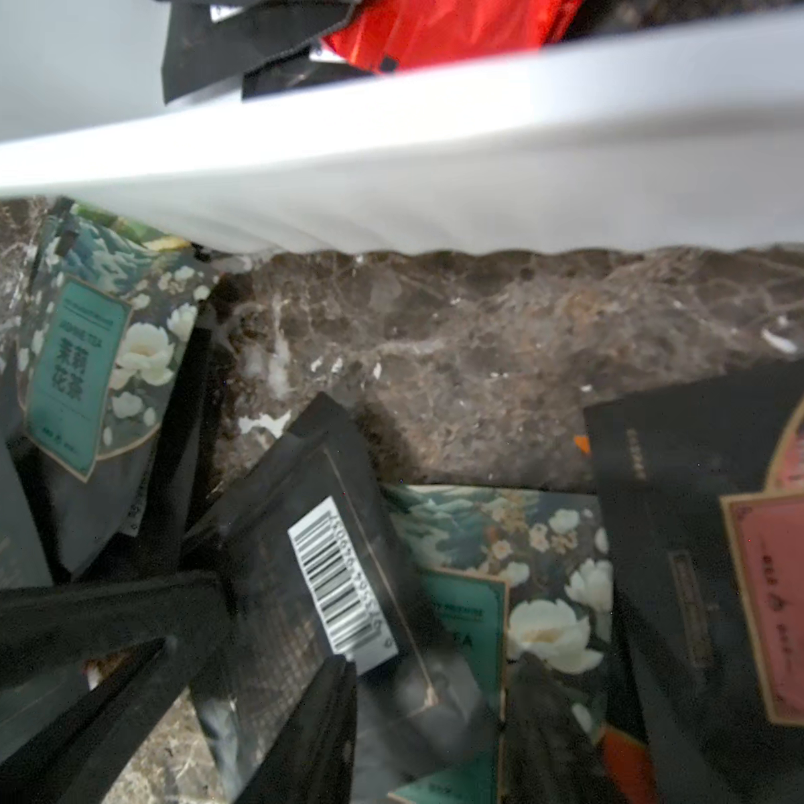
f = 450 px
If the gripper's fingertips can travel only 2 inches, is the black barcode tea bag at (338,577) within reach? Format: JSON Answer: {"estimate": true}
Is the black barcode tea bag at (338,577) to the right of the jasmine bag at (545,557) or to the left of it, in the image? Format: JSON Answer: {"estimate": "left"}
